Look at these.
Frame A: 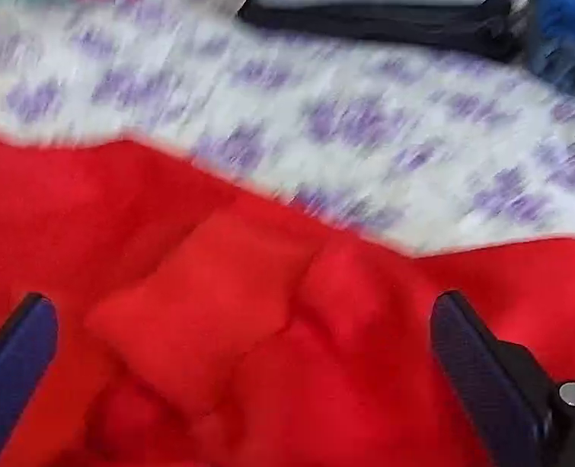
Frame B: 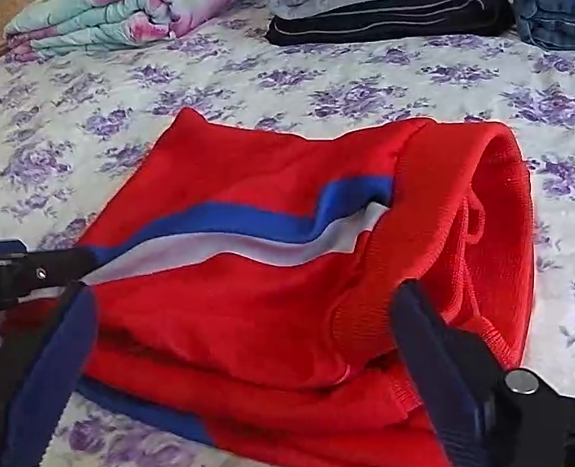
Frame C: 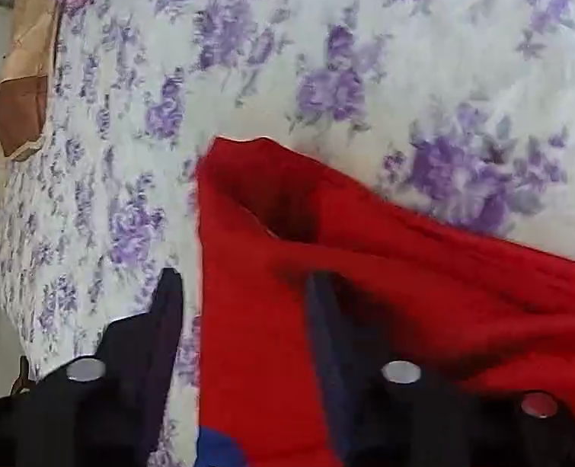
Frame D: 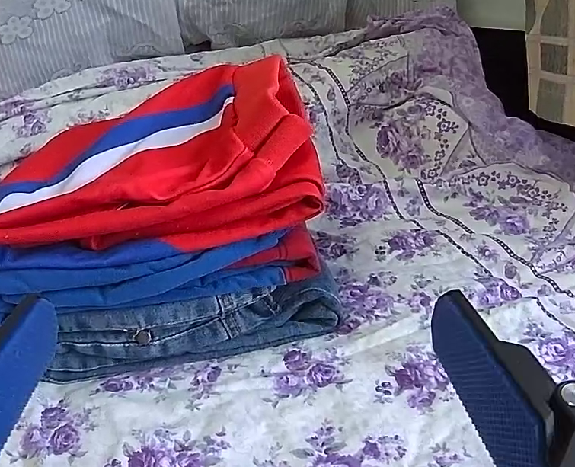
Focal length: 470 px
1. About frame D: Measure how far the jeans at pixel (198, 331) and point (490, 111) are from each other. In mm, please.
412 millimetres
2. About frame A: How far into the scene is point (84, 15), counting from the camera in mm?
412 millimetres
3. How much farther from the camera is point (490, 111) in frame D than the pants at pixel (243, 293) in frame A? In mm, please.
340 millimetres
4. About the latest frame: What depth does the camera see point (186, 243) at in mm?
259 millimetres
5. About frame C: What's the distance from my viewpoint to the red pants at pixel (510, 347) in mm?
103 millimetres
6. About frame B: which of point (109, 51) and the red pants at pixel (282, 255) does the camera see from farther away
Point (109, 51)
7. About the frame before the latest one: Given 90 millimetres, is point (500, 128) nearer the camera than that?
No
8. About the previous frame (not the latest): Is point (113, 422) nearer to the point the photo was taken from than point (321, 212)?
Yes
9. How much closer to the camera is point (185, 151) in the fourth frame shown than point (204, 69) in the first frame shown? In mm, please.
72 millimetres
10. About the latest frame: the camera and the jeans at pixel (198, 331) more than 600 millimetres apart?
No
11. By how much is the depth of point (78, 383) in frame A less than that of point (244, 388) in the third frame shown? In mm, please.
31 millimetres
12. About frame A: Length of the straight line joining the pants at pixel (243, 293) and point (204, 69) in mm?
249 millimetres
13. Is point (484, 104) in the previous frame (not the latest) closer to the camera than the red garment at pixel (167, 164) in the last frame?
Yes
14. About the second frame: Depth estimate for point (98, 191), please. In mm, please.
329 millimetres
